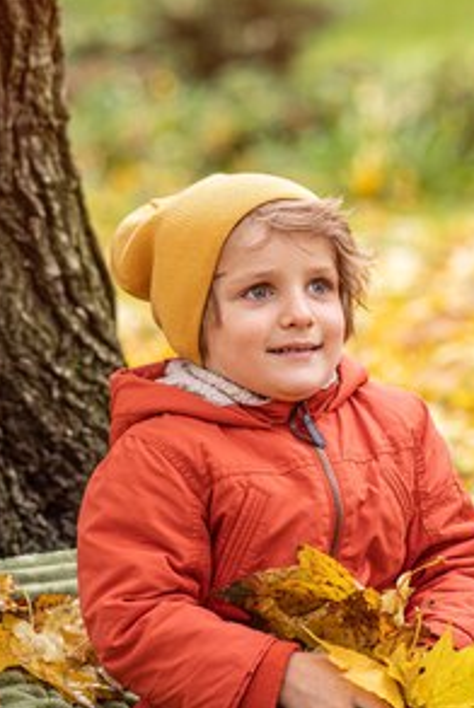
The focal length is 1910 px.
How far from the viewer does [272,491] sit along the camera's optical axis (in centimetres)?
271

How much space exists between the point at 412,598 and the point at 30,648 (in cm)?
59

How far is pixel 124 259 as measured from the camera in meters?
2.88

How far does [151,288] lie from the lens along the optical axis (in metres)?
2.87

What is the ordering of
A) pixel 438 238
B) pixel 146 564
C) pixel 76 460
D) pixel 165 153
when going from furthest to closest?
pixel 165 153, pixel 438 238, pixel 76 460, pixel 146 564

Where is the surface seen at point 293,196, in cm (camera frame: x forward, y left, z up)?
(277, -8, 23)

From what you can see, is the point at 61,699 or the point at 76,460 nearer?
the point at 61,699

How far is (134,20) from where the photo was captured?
560 inches

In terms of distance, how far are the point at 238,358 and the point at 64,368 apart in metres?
0.82

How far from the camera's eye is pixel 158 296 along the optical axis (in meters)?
2.81

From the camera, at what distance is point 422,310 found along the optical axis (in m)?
6.67

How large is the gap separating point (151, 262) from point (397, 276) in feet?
14.9

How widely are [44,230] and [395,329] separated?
3088mm

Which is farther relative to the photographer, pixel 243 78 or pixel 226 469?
pixel 243 78

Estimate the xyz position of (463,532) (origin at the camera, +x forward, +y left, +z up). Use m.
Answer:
(2.89, -0.34, -0.27)

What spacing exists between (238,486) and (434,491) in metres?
0.36

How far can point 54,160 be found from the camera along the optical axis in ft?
11.5

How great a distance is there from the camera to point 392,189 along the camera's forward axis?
9.69 metres

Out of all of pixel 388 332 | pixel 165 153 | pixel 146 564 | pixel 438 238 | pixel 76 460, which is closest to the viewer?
pixel 146 564

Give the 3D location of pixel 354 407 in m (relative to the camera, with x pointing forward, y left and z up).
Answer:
(2.89, -0.18, -0.08)

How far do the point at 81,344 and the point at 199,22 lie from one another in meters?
10.4

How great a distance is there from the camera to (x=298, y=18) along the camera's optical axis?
1402 centimetres
